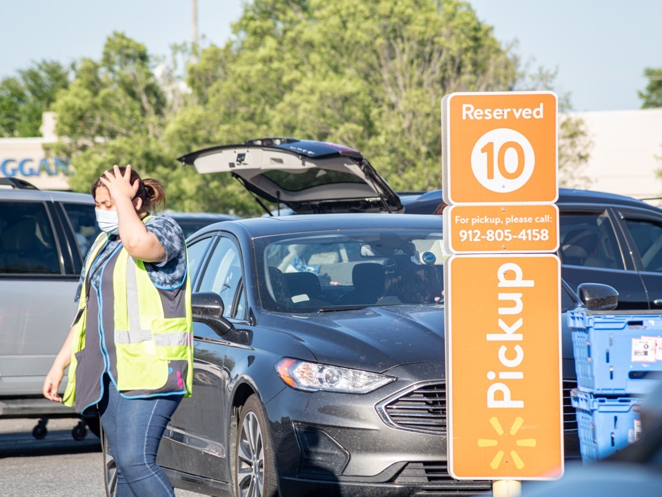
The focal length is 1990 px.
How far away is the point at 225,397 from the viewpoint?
10.5 metres

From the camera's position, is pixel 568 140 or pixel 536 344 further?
pixel 568 140

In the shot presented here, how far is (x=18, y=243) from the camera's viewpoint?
52.4 feet

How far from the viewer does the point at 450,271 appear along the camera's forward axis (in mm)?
8604

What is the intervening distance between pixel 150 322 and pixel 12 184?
336 inches

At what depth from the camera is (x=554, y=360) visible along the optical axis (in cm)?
857

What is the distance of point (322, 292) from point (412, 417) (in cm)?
228

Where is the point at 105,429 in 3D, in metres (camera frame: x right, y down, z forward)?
(-0.99, 0.79, 8.71)

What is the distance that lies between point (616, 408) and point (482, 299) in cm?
92

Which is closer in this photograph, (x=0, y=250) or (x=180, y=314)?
(x=180, y=314)

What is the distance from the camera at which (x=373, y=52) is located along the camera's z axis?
195 ft

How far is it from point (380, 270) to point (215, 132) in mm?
56428

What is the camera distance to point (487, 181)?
8688mm

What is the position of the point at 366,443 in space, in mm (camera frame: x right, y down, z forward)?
(159, 880, 8951)

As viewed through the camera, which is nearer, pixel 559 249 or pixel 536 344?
pixel 536 344

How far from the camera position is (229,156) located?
1636 centimetres

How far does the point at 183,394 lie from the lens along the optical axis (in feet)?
28.2

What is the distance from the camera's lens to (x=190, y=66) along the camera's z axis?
246 ft

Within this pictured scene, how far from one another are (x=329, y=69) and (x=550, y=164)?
5385 cm

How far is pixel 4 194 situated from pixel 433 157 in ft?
140

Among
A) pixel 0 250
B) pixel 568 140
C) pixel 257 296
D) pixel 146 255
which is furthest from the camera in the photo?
pixel 568 140

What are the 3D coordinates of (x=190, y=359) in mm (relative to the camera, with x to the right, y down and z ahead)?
(-610, 482, 8638)

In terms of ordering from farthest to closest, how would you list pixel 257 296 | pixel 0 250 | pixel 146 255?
pixel 0 250 → pixel 257 296 → pixel 146 255
